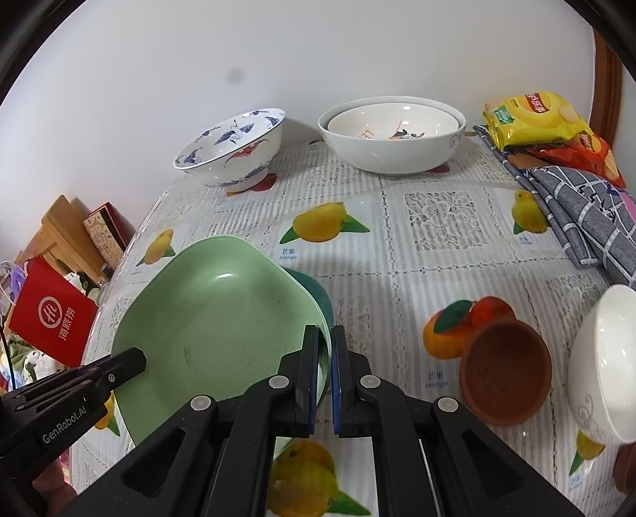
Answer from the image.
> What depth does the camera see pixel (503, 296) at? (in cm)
16.5
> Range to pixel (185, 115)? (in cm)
37.8
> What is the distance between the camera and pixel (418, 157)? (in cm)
23.9
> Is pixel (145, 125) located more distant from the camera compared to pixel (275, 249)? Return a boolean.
True
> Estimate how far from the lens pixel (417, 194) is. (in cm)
25.3
